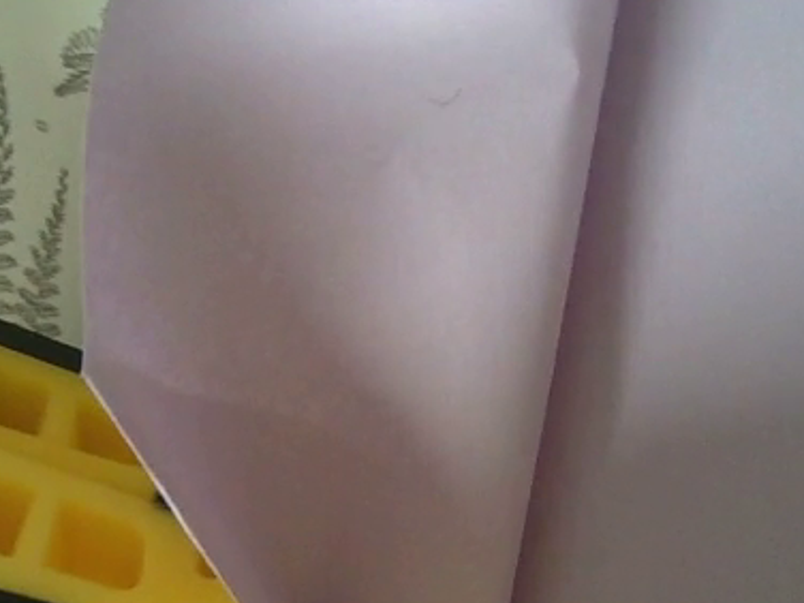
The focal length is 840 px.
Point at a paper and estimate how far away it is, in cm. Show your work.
Location: (349, 69)
Edge pixels: (86, 199), (564, 283)
Size in pixels = sqrt((564 - 86)^2 + (283 - 199)^2) = 485 px
Actual size ≈ 4.9 cm
Depth = focal length * actual size / size in pixels = 840 * 4.9 / 485 = 8.5 cm
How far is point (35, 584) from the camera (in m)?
0.081
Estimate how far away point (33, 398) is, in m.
0.106
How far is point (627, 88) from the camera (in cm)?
8.1
